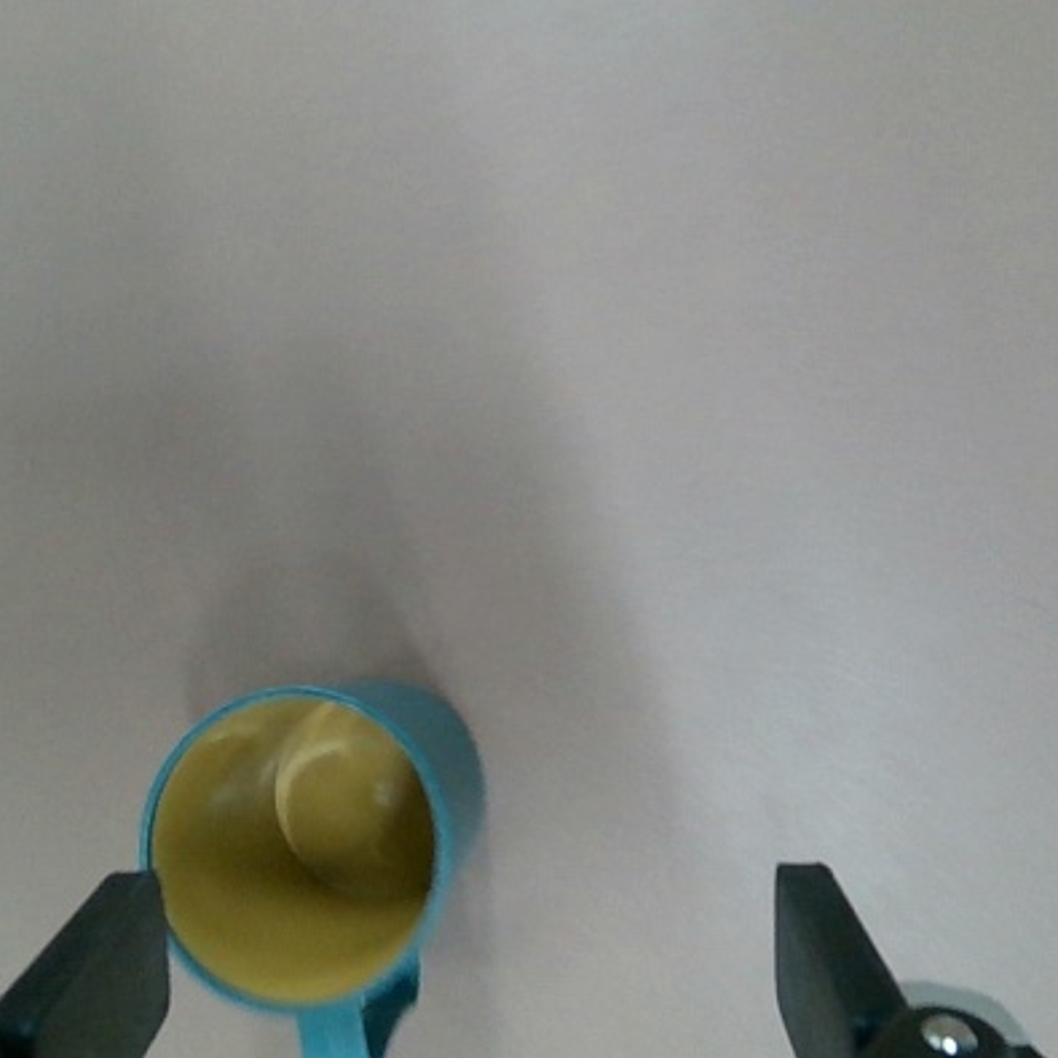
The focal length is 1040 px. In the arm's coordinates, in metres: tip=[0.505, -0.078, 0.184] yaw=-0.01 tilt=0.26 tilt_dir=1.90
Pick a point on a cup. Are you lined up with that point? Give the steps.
Cup: pixel (309, 823)
Where the gripper would land: (554, 753)
Error right in the picture ≈ -0.084 m
Error up in the picture ≈ -0.023 m
Picture right, in the arm's axes = (cos(yaw), sin(yaw)) = (cos(-0.01), sin(-0.01)) = (1.000, -0.010)
Picture up, in the arm's axes = (-sin(yaw), cos(yaw)) = (0.010, 1.000)
Move = error right · picture right + error up · picture up = -0.084 · (1.000, -0.010) + (-0.023) · (0.010, 1.000) = (-0.084, -0.022) m
New position = tip + move = (0.505, -0.078) + (-0.084, -0.022) = (0.421, -0.100) m
Length of the move = √((-0.084)² + (-0.022)²) = 0.087 m
Lined up (within 0.02 m)? 0.087 ≥ 0.02, so no
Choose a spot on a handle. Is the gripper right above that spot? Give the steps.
Handle: pixel (346, 1037)
Where the gripper would land: (554, 753)
Error right in the picture ≈ -0.048 m
Error up in the picture ≈ -0.061 m
Picture right, in the arm's axes = (cos(yaw), sin(yaw)) = (cos(-0.01), sin(-0.01)) = (1.000, -0.010)
Picture up, in the arm's axes = (-sin(yaw), cos(yaw)) = (0.010, 1.000)
Move = error right · picture right + error up · picture up = -0.048 · (1.000, -0.010) + (-0.061) · (0.010, 1.000) = (-0.049, -0.061) m
New position = tip + move = (0.505, -0.078) + (-0.049, -0.061) = (0.456, -0.139) m
Length of the move = √((-0.049)² + (-0.061)²) = 0.078 m
Lined up (within 0.02 m)? 0.078 ≥ 0.02, so no
